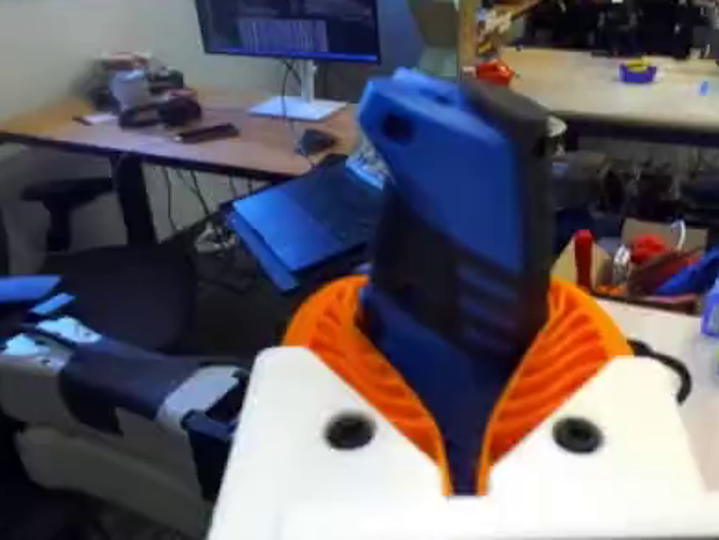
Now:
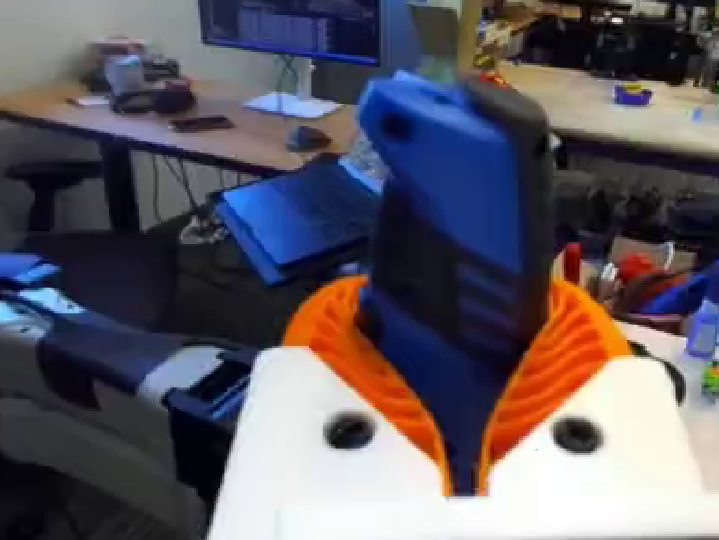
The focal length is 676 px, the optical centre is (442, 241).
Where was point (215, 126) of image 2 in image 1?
[222, 135]
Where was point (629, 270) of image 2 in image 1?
[641, 252]
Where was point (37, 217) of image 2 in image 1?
[55, 237]
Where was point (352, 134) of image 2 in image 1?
[356, 134]
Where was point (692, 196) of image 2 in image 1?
[704, 170]
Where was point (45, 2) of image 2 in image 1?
[47, 23]
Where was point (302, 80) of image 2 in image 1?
[305, 82]
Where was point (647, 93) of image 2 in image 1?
[652, 69]
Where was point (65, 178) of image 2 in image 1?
[79, 196]
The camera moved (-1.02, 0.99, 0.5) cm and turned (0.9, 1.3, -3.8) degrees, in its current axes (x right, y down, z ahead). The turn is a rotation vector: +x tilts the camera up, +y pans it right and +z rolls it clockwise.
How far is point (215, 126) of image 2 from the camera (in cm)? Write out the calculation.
Match in image 1: (222, 135)
Lens distortion: small
Without the rotation = (222, 135) rotated by (-0.9, -1.3, 3.8) degrees = (213, 130)
Parallax in y = 130 - 126 = 4 px, too small to triangulate
Estimated depth ≈ 203.3 cm
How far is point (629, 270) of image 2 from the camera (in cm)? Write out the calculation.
Match in image 1: (641, 252)
Lens distortion: small
Without the rotation = (641, 252) rotated by (-0.9, -1.3, 3.8) degrees = (623, 275)
Parallax in x = 623 - 629 = -6 px, too small to triangulate
Estimated depth ≈ 125.5 cm
